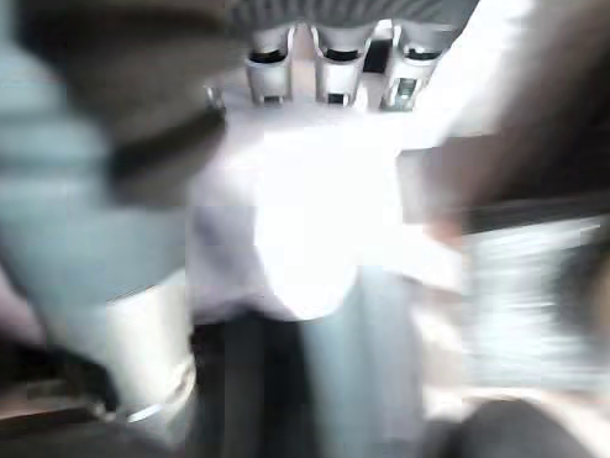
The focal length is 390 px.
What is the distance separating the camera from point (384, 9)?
0.251 ft

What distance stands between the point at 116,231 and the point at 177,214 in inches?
0.41

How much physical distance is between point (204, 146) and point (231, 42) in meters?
0.016

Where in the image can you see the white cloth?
(290, 227)

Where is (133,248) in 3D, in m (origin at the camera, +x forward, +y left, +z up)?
(0.063, 0.028, -0.003)

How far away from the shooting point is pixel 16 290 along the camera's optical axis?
0.065 m

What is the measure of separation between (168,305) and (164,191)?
0.078ft

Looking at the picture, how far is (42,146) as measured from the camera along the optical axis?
5.0 cm

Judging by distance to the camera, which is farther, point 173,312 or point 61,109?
point 173,312

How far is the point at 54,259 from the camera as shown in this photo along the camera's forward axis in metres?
0.060

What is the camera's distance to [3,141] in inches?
1.93

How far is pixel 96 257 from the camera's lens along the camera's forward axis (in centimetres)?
6.1

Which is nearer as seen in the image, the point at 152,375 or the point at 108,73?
the point at 108,73

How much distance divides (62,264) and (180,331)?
1.08 inches

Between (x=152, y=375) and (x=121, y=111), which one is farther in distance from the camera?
(x=152, y=375)

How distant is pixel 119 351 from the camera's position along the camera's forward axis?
0.071 metres

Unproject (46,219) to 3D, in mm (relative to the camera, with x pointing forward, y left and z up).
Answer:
(56, 38, 1)

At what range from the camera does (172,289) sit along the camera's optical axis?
0.240 ft
